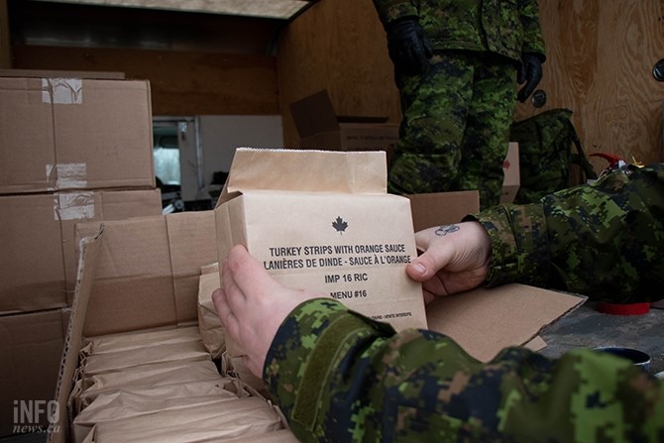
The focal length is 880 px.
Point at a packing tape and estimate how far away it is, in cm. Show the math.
Location: (62, 91)
Edge pixels: (42, 90), (82, 91)
Apparent size = √((82 − 42)² + (91 − 90)²) = 40 px
Real size ≈ 9.3 cm
Distance = focal length × real size / apparent size = 880 × 9.3 / 40 = 204.6 cm
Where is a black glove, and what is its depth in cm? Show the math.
Location: (408, 47)
Edge pixels: (398, 19), (417, 74)
Apparent size = √((417 − 398)² + (74 − 19)²) = 58 px
Real size ≈ 17.9 cm
Distance = focal length × real size / apparent size = 880 × 17.9 / 58 = 271.6 cm
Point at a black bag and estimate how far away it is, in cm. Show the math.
Location: (547, 155)
Edge pixels: (538, 200), (554, 109)
Apparent size = √((554 − 538)² + (200 − 109)²) = 92 px
Real size ≈ 34.8 cm
Distance = focal length × real size / apparent size = 880 × 34.8 / 92 = 332.9 cm
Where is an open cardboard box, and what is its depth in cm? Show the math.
Location: (340, 127)
Edge pixels: (291, 114), (395, 142)
Apparent size = √((395 − 291)² + (142 − 114)²) = 108 px
Real size ≈ 42.4 cm
Distance = focal length × real size / apparent size = 880 × 42.4 / 108 = 345.5 cm
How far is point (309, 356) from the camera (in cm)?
122.0
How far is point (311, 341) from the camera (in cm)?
122.5
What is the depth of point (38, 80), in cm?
199.4
